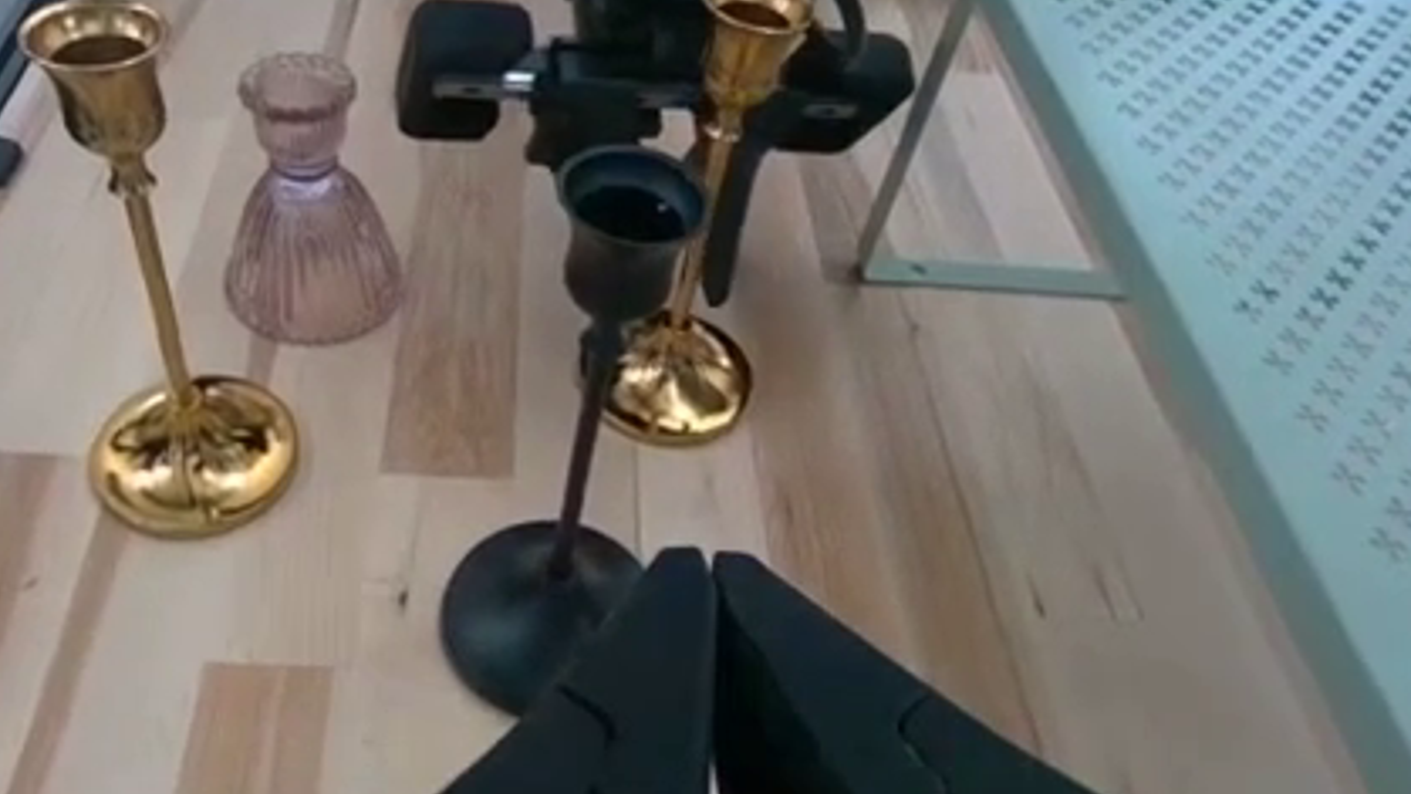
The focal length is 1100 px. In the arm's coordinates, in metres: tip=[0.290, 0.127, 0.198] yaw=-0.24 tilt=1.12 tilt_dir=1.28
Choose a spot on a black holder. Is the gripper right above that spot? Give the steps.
Black holder: pixel (548, 572)
Going straight down, the gripper lands: below the picture
Gap right in the picture ≈ -0.009 m
Gap up in the picture ≈ 0.134 m
Picture right, in the arm's axes = (cos(yaw), sin(yaw)) = (cos(-0.24), sin(-0.24)) = (0.971, -0.238)
Picture up, in the arm's axes = (-sin(yaw), cos(yaw)) = (0.238, 0.971)
Move = gap right · picture right + gap up · picture up = -0.009 · (0.971, -0.238) + 0.134 · (0.238, 0.971) = (0.023, 0.132) m
Target = tip + move = (0.290, 0.127) + (0.023, 0.132) = (0.313, 0.259) m
Length of the move = √(0.023² + 0.132²) = 0.134 m
Lined up (within 0.02 m)? 0.134 ≥ 0.02, so no
